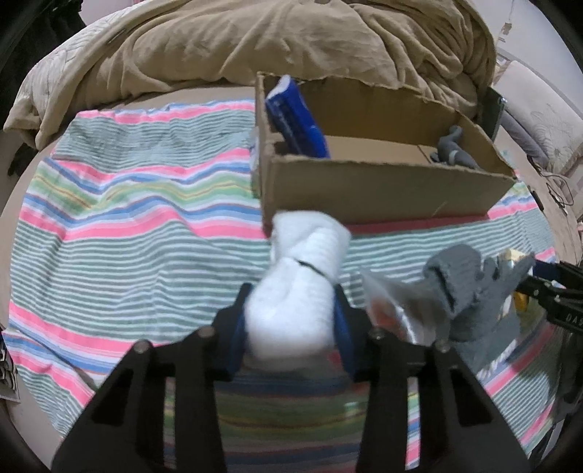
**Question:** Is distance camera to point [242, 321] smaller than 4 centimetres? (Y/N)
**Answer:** N

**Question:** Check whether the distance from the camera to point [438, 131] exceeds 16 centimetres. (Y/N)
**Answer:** Y

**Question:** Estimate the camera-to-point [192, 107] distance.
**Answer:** 21.5 centimetres

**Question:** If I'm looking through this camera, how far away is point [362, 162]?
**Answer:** 9.9 centimetres

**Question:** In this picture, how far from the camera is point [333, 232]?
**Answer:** 12.2 centimetres

